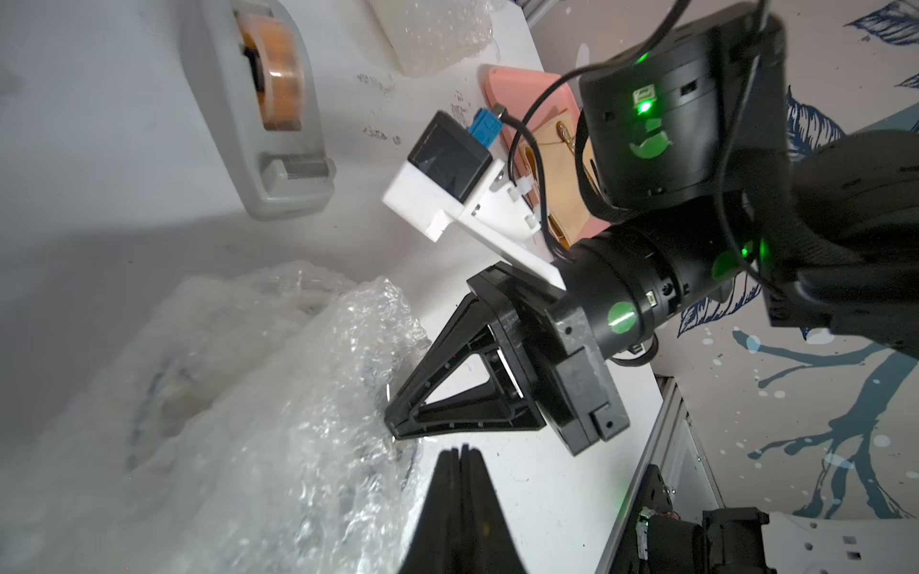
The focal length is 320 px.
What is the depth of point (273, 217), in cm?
20.8
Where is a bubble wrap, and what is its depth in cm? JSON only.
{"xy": [435, 30], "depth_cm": 27.4}
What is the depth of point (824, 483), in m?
0.53
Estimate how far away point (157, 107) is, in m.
0.18
